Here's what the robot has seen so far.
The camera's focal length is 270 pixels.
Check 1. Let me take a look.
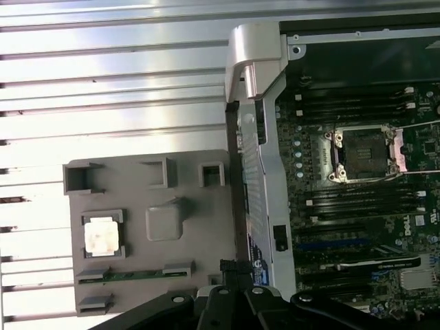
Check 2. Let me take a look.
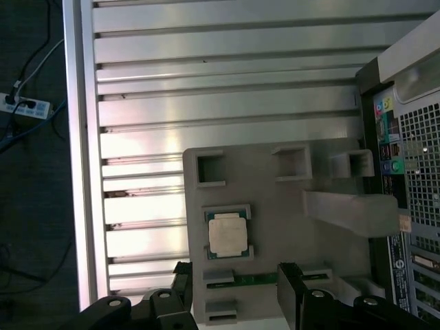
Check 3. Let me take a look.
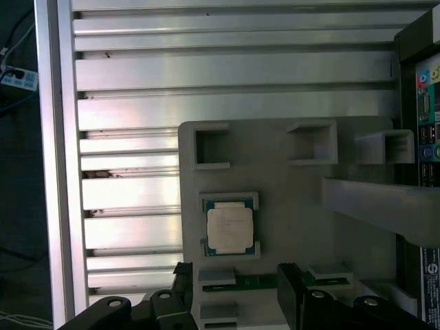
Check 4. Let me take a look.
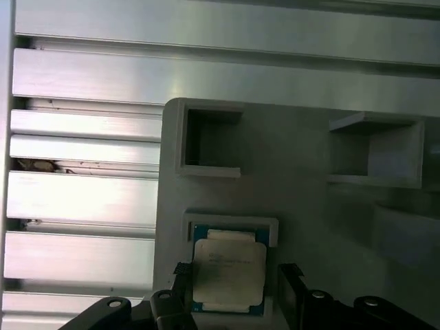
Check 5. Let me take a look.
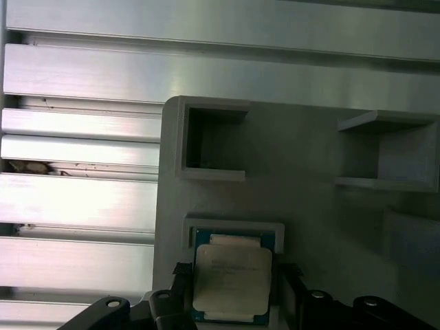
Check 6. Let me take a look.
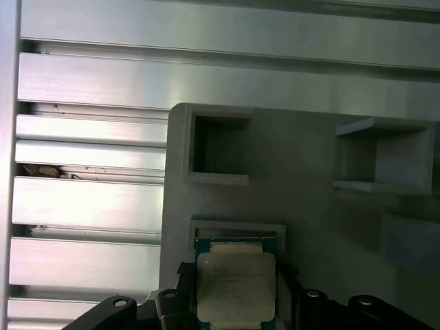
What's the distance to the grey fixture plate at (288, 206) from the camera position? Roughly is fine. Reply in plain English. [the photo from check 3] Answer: I'd estimate 272 mm.
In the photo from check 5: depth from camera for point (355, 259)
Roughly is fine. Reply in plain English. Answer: Close to 169 mm.
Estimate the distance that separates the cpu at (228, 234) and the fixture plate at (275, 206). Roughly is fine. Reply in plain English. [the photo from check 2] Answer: About 66 mm.
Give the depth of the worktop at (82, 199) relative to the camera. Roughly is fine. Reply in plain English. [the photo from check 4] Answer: 178 mm or so.
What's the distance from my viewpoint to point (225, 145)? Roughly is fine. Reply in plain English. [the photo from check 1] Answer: 376 mm.
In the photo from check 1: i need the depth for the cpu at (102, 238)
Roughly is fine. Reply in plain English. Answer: 348 mm or so.
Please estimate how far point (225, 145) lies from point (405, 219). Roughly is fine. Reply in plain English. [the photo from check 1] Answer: Looks like 262 mm.
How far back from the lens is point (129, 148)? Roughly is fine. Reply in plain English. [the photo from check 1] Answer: I'd estimate 374 mm.
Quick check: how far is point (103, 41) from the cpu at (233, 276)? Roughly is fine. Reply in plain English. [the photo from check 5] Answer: Looks like 161 mm.
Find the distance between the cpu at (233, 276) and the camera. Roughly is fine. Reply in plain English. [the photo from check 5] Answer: The camera is 151 mm from the cpu at (233, 276).
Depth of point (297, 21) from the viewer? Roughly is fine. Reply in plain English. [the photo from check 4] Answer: Around 180 mm.
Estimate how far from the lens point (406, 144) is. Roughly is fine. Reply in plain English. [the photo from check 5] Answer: The depth is 144 mm.
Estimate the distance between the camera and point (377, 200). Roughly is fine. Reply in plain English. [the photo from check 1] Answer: It's 359 mm away.
